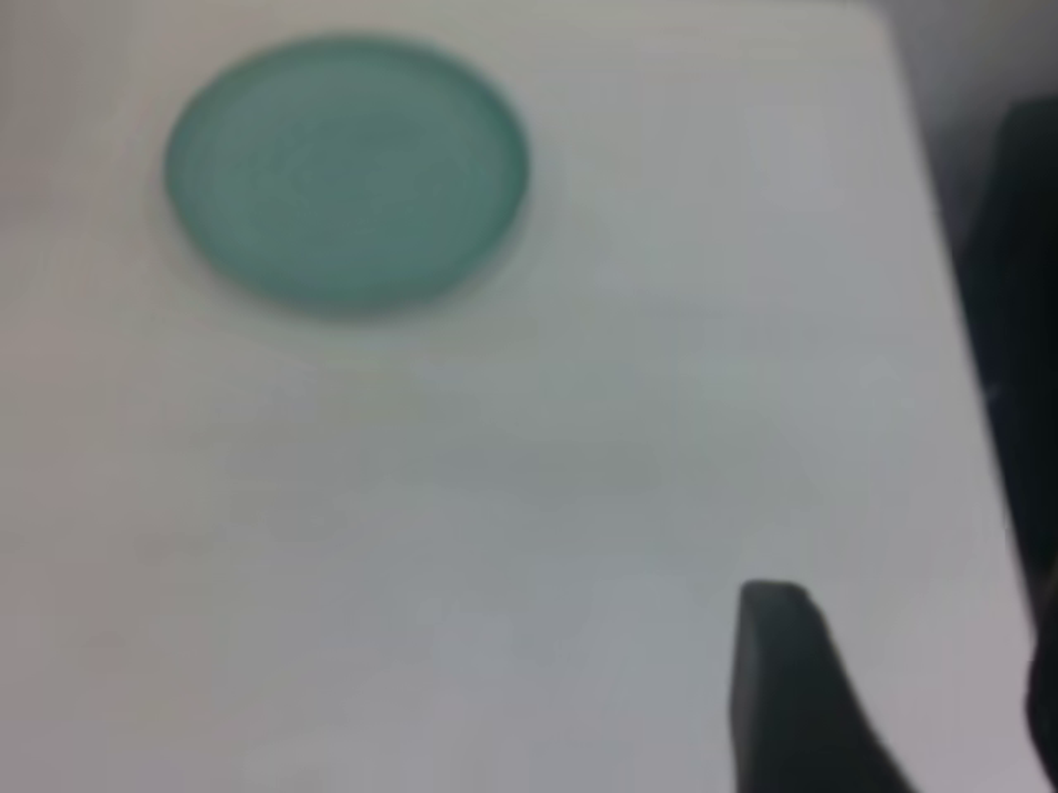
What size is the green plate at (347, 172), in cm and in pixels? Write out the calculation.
Physical size ≈ 20.4 cm
Edge pixels: (166, 173), (528, 173)
Apparent size = 528 - 166 = 362 px
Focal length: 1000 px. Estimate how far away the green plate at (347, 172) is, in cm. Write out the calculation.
Distance from the camera = focal length * physical size / apparent size = 1000 * 20.4 / 362 = 56.4 cm
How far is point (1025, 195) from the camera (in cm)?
79.7
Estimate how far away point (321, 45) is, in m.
0.619
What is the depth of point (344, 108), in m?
0.604
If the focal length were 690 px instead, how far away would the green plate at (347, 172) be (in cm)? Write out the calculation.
Distance from the camera = focal length * physical size / apparent size = 690 * 20.4 / 362 = 38.9 cm
